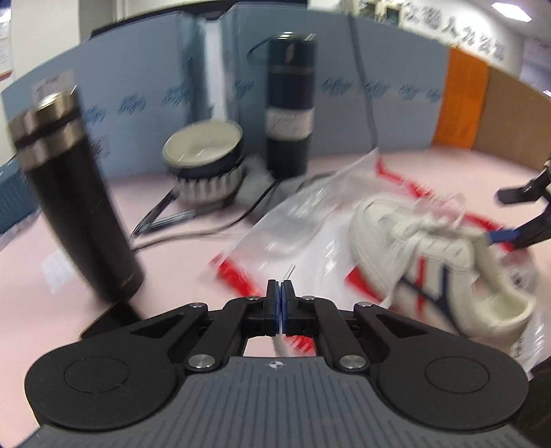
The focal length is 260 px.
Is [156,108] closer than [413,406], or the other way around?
[413,406]

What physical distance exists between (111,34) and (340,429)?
498 mm

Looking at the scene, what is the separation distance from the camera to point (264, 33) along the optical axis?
12.20 inches

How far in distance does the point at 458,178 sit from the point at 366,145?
8.86 inches

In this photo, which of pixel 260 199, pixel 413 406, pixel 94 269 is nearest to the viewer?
pixel 413 406

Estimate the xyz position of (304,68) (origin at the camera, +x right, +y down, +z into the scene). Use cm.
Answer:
(3.7, -20.3, 29.1)

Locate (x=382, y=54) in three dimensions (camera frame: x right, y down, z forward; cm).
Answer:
(19.8, -31.5, 37.3)

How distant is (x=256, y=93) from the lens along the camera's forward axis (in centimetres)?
36.6

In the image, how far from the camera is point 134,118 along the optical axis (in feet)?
1.22

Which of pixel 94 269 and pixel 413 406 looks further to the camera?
pixel 94 269

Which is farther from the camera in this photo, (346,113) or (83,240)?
(346,113)

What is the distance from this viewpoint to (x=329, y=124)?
1.450 ft

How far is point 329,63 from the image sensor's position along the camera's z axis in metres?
0.37

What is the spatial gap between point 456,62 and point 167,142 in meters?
0.71

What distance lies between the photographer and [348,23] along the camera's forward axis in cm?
32.3

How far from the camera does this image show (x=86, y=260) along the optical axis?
0.19m

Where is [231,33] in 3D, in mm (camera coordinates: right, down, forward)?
(-67, -286, 305)

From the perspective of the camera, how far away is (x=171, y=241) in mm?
307

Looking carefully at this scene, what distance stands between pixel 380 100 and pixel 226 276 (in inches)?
16.92

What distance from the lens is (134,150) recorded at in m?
0.41

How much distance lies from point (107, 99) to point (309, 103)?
1.130 feet

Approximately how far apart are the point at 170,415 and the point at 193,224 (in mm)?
307

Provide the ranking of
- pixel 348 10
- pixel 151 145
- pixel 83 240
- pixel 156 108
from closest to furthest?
pixel 83 240 < pixel 156 108 < pixel 151 145 < pixel 348 10
